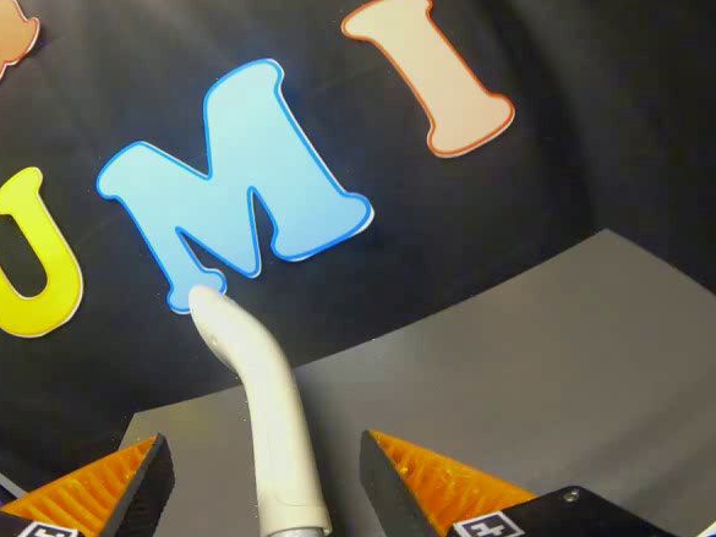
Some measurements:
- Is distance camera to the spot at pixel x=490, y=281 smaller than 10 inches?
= no
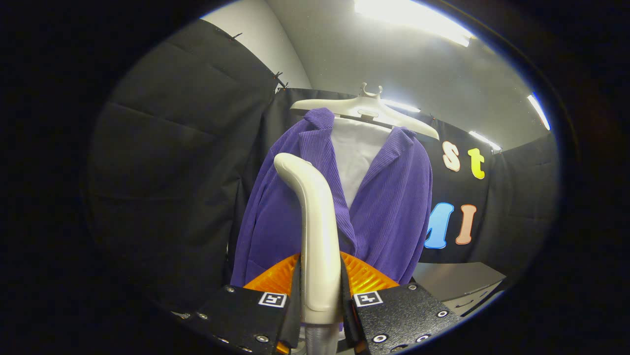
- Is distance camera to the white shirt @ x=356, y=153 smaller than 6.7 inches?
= no
